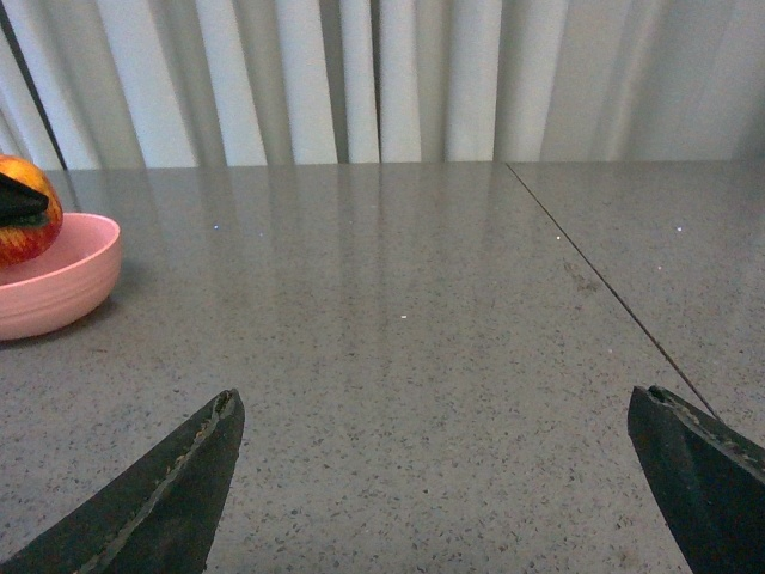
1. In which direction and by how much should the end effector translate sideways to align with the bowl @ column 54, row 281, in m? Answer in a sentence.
The side offset from the fingertips to the bowl @ column 54, row 281 works out to 0.210 m to the left.
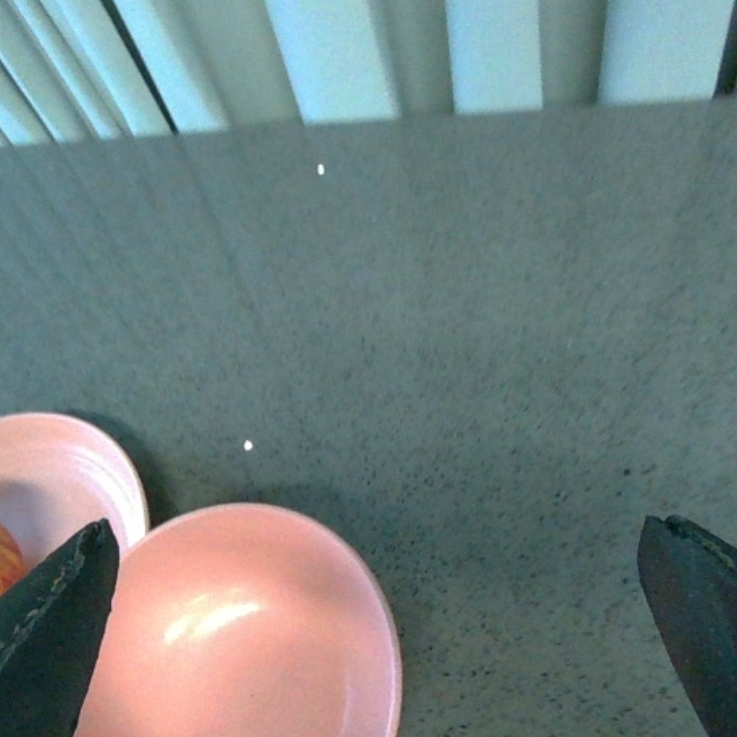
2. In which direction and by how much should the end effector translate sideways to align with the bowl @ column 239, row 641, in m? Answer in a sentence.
The side offset from the fingertips to the bowl works out to 0.038 m to the left.
